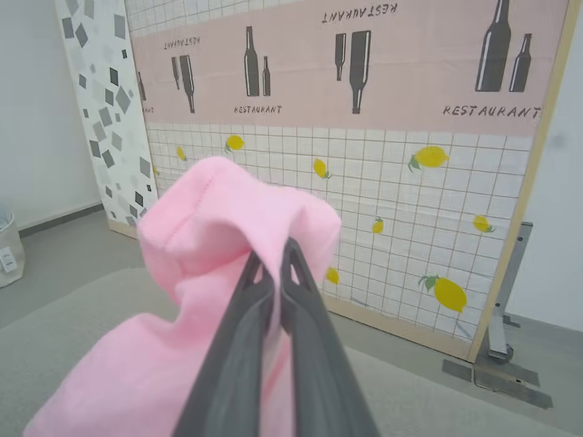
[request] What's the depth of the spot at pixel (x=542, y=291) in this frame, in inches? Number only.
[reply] 32.8
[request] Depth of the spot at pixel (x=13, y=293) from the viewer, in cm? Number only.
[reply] 118.5
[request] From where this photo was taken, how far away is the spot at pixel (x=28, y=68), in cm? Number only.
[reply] 146.8
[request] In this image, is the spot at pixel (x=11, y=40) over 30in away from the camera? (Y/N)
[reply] Y
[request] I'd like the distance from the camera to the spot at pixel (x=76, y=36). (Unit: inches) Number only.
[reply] 48.5
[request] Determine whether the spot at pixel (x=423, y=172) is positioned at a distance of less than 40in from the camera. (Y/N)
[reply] Y
